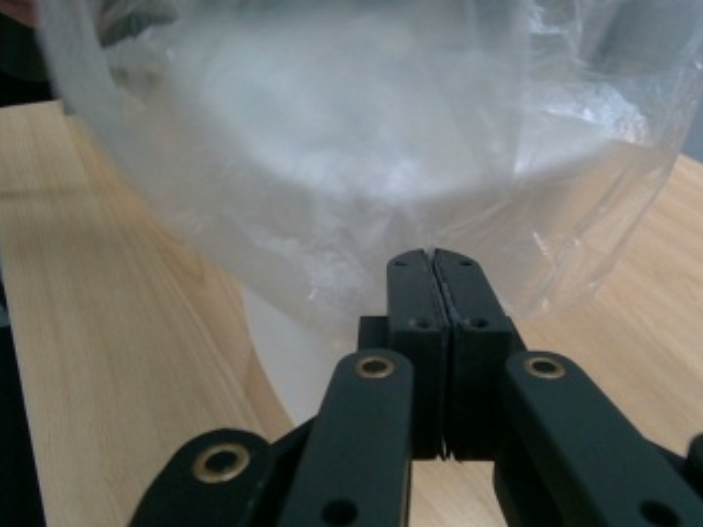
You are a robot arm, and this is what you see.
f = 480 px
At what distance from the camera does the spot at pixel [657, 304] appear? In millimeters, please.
311 millimeters.
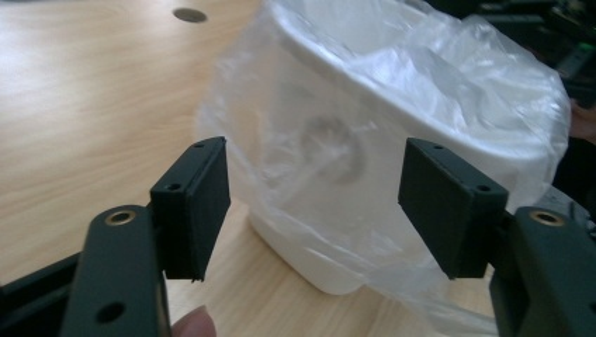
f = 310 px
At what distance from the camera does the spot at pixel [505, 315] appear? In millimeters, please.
66 millimeters.
